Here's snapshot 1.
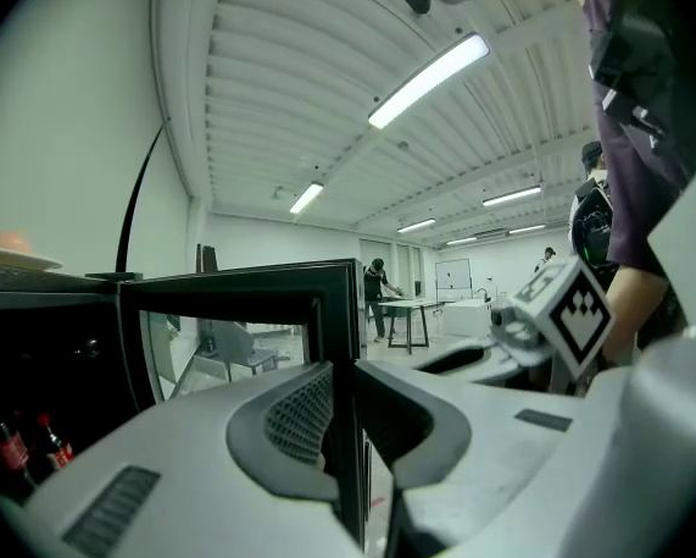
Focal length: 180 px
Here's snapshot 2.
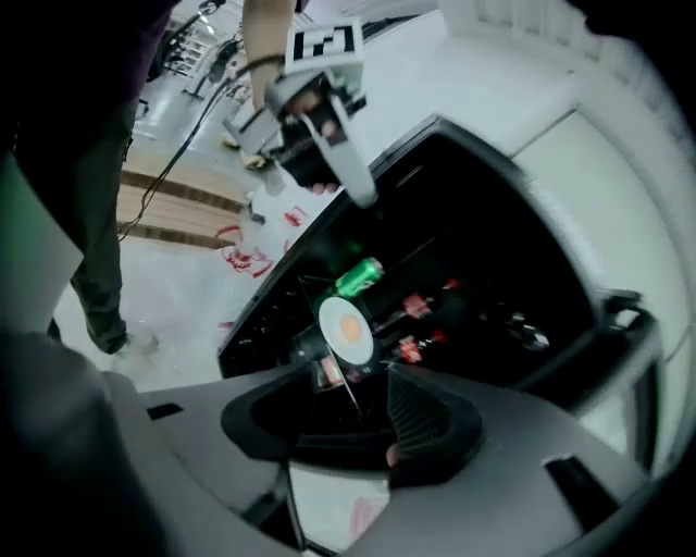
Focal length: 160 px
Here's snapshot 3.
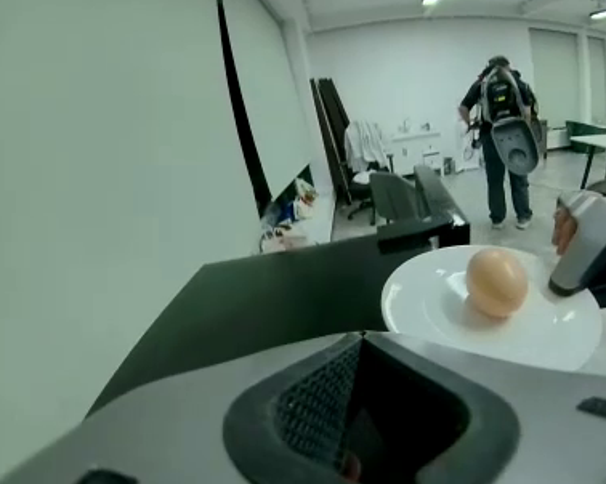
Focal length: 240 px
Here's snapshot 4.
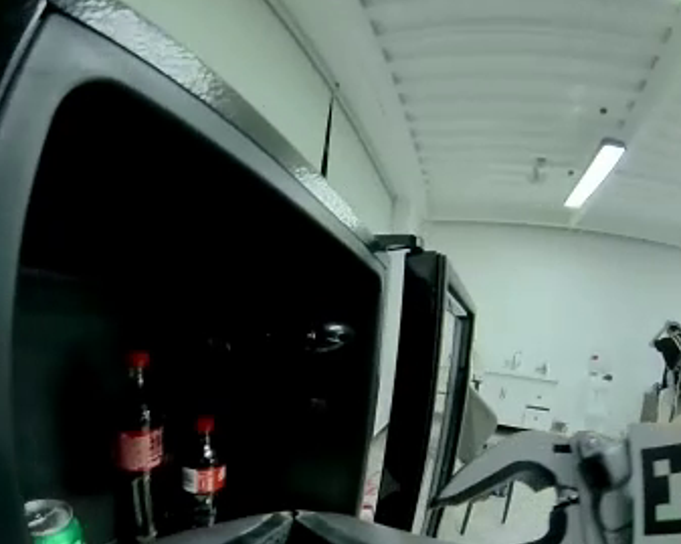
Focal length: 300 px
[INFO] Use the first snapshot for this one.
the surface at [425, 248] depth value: 5.0 m
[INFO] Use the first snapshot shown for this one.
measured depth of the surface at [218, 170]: 2.3 m
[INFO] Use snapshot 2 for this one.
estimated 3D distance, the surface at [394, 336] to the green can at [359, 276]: 0.2 m
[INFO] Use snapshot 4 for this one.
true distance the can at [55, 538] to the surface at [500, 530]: 2.0 m
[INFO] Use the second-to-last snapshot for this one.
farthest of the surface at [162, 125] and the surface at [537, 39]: the surface at [537, 39]
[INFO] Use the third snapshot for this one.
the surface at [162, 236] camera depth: 0.8 m
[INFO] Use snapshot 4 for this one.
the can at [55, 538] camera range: 0.1 m
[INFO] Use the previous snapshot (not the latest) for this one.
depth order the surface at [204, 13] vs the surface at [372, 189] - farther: the surface at [372, 189]
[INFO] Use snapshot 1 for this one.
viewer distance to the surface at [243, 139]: 1.8 m
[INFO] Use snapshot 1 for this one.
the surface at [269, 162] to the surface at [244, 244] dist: 2.0 m
